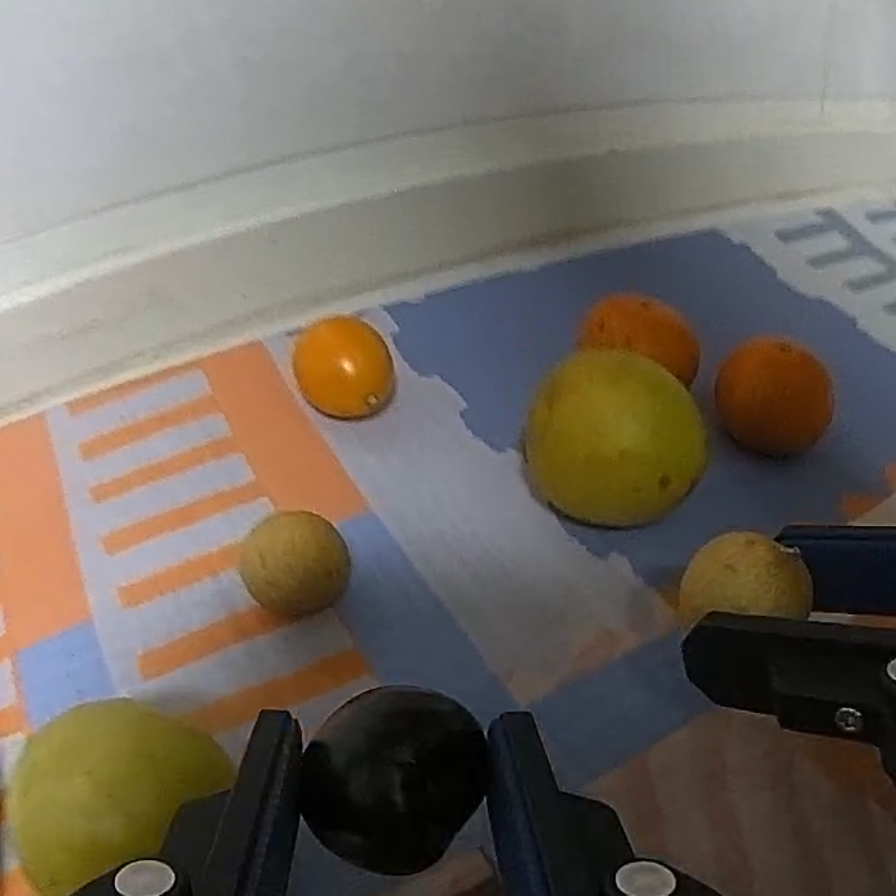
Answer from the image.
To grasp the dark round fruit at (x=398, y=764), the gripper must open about 27 millimetres.
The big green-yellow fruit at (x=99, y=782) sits 125 millimetres from the camera.
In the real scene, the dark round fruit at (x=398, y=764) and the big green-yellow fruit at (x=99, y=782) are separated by 54 millimetres, point to point.
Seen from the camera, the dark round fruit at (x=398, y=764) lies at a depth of 114 millimetres.
